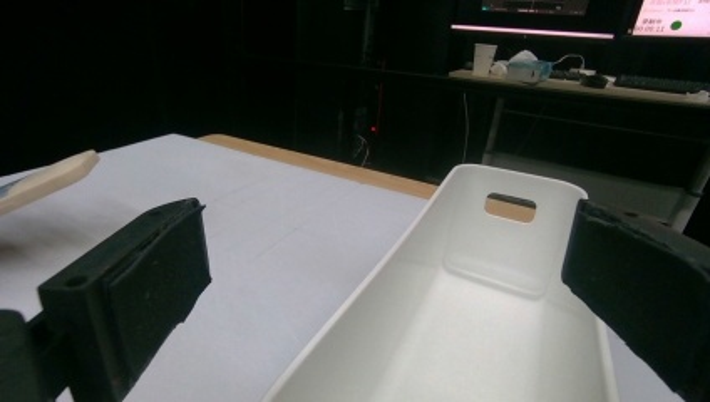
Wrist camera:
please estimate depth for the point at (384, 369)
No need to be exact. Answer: 23 cm
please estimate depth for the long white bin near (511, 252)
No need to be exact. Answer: 32 cm
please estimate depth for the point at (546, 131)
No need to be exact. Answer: 167 cm
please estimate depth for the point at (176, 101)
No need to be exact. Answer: 144 cm
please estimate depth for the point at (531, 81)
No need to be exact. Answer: 114 cm
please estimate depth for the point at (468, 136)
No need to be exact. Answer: 183 cm
